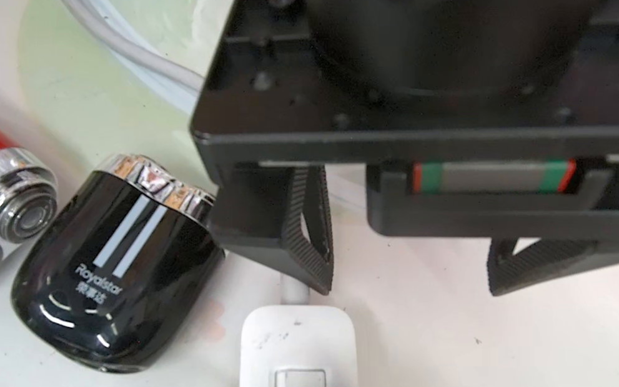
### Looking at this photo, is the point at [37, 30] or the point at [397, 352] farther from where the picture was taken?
the point at [37, 30]

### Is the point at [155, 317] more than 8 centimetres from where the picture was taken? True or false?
true

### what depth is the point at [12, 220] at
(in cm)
14.8 centimetres

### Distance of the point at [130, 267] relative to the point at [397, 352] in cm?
11.6 centimetres

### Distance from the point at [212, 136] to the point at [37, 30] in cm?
17.8 centimetres

